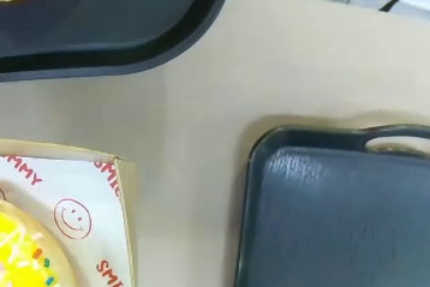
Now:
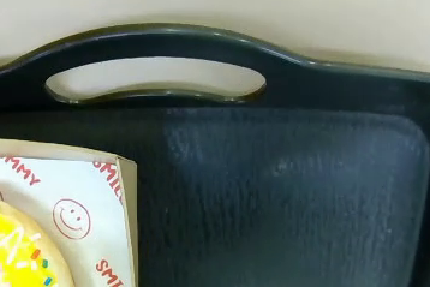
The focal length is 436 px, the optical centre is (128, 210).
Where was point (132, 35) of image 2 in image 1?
[420, 130]
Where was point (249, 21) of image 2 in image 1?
out of view
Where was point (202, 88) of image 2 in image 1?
[418, 150]
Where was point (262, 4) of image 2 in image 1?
out of view
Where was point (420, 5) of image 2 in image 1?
out of view
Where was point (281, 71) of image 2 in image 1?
out of view
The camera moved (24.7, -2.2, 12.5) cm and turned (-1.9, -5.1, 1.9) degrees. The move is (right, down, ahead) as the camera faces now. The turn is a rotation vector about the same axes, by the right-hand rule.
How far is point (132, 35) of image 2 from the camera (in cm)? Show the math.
Same point in image 1: (420, 130)
Lens distortion: too large to triangulate
Depth by eye ≈ 13.4 cm
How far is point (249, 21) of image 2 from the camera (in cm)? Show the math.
Same point in image 1: out of view, so can't triangulate
Depth by eye ≈ 16.0 cm
